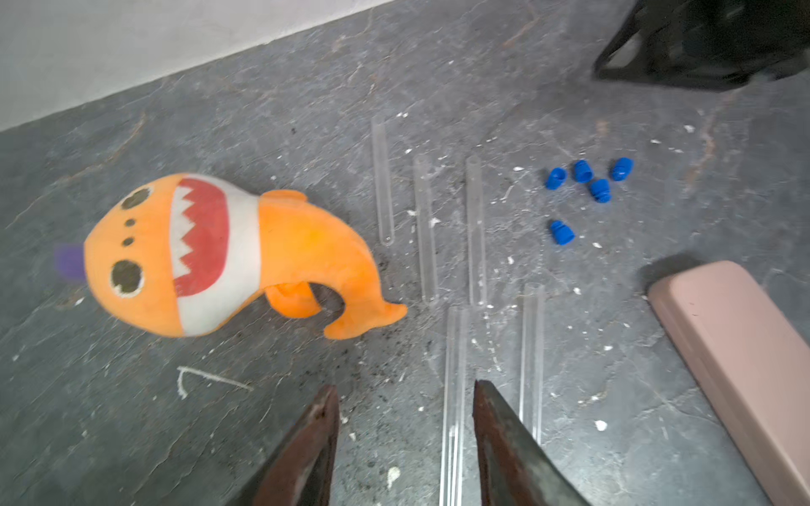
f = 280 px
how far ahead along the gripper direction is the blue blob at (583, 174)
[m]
0.229 m
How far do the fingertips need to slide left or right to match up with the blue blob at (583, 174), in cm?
right 18.6 cm
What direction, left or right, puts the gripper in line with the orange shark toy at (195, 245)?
left
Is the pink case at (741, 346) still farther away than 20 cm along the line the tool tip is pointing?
no
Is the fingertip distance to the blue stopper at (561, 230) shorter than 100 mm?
no
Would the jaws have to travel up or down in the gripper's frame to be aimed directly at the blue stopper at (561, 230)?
down
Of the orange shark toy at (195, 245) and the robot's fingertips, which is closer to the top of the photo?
the orange shark toy at (195, 245)
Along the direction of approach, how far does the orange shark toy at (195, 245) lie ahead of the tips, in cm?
10.9 cm
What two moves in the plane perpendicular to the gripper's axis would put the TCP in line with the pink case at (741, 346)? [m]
right 0.247 m and down 0.071 m
